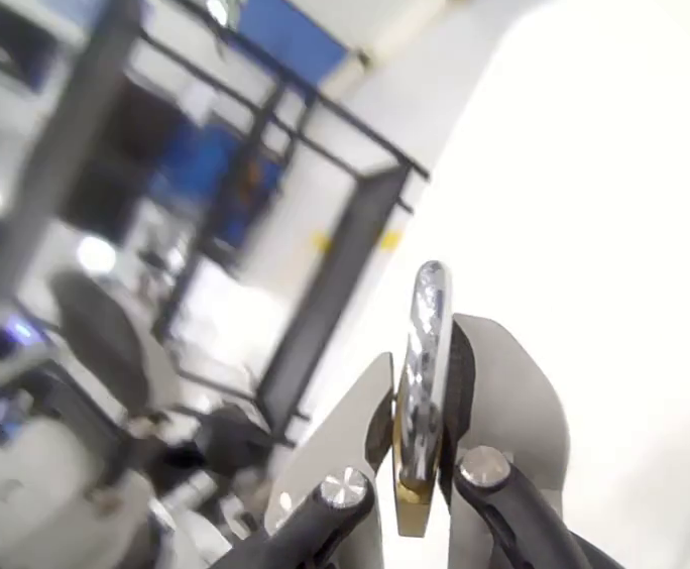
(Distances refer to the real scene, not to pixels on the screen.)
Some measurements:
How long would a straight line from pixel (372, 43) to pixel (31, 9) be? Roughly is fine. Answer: Best guess: 2.6 metres.
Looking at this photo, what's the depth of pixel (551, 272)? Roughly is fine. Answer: Around 0.3 metres.
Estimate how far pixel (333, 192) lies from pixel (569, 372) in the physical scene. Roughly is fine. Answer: Roughly 3.2 metres.
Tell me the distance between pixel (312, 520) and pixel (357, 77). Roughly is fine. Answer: That's roughly 4.9 metres.
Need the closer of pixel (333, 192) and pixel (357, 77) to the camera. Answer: Pixel (333, 192), I think.
